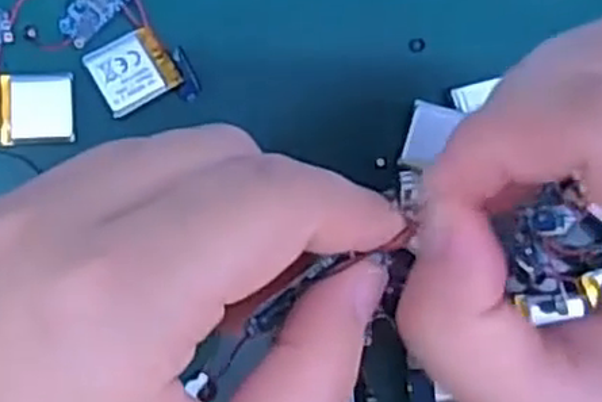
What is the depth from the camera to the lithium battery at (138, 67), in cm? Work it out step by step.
Edges: (98, 91), (169, 53)
Real size across the view ≈ 2.5 cm
Size in pixels = √((169 - 98)² + (91 - 53)²) = 81 px
Focal length ≈ 880 px
Depth = focal length · real size / size in pixels = 880 · 2.5 / 81 = 27.2 cm
